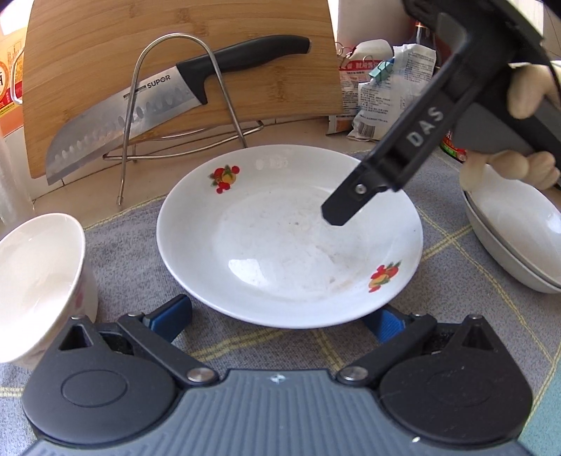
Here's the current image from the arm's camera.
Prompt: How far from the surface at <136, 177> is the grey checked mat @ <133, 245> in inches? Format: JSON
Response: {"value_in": 4.6}

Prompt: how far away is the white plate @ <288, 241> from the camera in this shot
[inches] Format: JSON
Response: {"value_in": 7.3}

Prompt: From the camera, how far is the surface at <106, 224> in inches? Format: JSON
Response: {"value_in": 7.9}

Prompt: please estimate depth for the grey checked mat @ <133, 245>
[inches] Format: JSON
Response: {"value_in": 7.3}

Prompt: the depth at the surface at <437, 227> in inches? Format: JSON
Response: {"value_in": 8.1}

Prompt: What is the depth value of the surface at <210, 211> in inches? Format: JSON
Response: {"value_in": 7.9}

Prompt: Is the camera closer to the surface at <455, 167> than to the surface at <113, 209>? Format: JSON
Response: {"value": false}

